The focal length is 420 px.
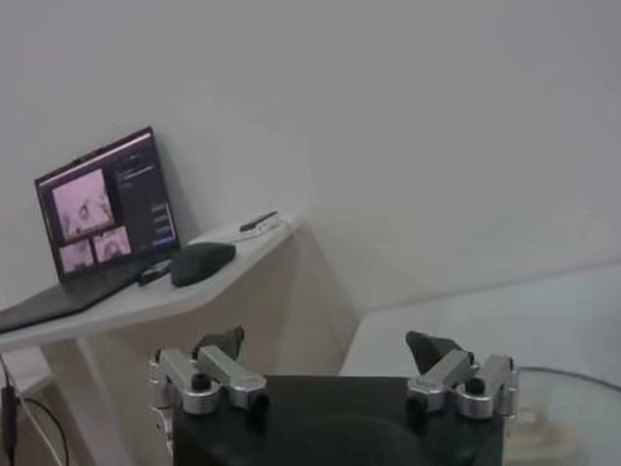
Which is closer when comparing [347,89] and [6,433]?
[347,89]

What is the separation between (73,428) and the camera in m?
1.063

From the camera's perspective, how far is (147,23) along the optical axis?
0.768 m

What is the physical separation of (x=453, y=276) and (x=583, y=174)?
24.4 centimetres

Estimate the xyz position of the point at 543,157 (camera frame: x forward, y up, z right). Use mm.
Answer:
(612, 111, 344)

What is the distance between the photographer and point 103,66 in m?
0.822

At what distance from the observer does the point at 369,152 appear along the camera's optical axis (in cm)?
69.2

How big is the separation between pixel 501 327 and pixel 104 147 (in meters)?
0.808

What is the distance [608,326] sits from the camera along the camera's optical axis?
0.484 meters

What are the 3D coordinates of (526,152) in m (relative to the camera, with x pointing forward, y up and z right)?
(0.618, 0.119, 0.323)

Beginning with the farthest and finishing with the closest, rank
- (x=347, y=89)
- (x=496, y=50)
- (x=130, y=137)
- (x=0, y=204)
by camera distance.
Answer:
(x=0, y=204) → (x=130, y=137) → (x=347, y=89) → (x=496, y=50)

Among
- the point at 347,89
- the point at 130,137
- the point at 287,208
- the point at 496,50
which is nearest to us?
the point at 496,50

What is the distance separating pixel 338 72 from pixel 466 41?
0.197 m

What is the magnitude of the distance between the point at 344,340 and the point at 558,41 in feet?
1.930

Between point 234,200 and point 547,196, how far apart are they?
53.1 cm

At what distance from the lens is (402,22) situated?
2.064ft

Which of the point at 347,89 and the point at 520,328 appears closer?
the point at 520,328

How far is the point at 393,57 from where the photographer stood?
64.5 centimetres

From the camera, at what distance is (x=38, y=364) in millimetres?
1154

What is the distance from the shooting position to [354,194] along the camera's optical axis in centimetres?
71.9

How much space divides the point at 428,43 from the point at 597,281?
1.383 ft

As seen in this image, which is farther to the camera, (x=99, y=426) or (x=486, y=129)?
(x=99, y=426)

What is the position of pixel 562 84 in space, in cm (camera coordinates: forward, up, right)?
(58.3, 20.9, 35.5)
